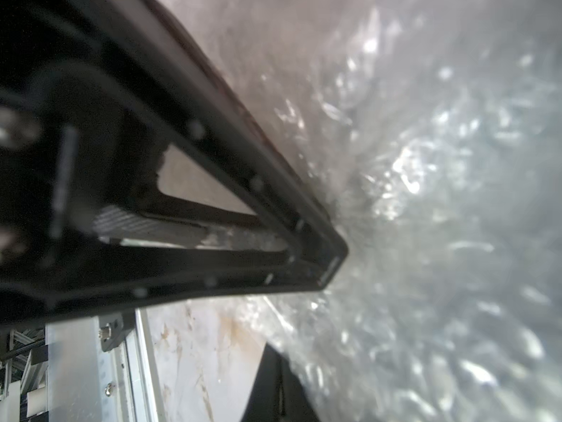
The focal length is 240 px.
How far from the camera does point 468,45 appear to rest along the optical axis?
0.187ft

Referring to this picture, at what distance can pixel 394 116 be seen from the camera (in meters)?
0.07

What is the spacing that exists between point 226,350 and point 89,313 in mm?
92

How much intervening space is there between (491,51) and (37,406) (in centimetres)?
82.7

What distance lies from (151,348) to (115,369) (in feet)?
0.24

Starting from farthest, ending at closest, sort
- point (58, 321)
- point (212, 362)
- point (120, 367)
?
point (120, 367) → point (212, 362) → point (58, 321)

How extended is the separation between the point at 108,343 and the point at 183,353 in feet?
0.39

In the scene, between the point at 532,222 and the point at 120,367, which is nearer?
the point at 532,222

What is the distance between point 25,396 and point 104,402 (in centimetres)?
60.5

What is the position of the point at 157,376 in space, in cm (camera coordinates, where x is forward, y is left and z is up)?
(17.6, 9.0, -11.3)

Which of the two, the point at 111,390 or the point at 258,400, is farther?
the point at 111,390

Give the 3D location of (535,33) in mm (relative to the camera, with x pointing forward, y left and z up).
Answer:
(51, -53, 35)

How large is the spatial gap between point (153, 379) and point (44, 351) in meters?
0.55

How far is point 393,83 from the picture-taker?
0.07 meters

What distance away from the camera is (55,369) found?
0.44m

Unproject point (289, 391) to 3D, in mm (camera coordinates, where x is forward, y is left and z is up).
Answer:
(66, -2, -46)

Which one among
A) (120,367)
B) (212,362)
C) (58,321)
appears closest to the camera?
(58,321)

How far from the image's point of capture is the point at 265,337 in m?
0.11

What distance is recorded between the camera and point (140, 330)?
19.9cm

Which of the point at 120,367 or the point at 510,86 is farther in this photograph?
the point at 120,367

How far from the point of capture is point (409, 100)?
63 mm

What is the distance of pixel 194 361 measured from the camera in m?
0.15

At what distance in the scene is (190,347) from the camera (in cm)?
14.9
